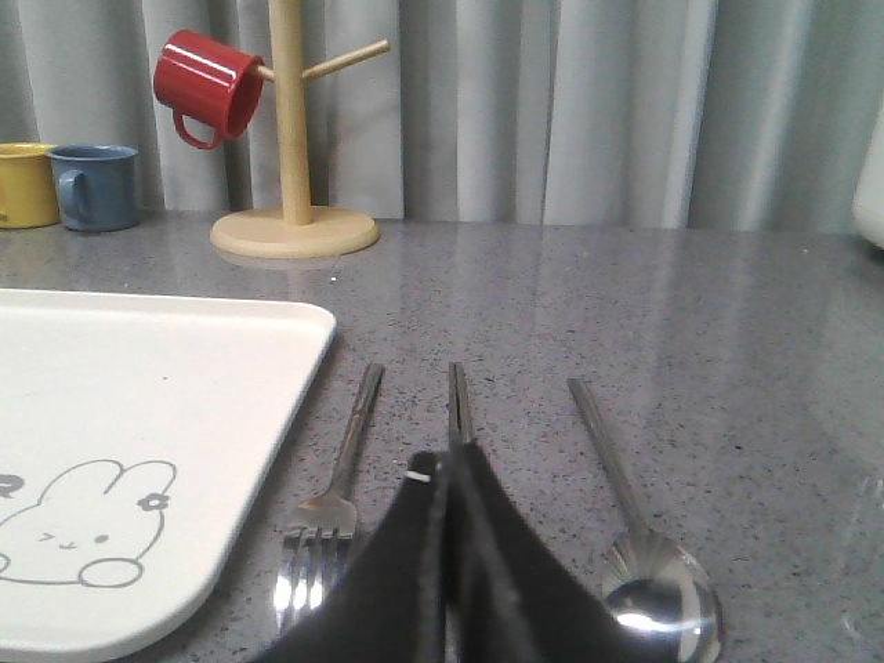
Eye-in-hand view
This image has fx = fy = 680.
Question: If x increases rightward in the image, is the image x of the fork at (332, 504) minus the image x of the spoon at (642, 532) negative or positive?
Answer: negative

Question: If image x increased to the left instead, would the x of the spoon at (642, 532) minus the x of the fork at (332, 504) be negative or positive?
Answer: negative

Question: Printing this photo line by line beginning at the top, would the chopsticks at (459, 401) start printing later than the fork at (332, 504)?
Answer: no

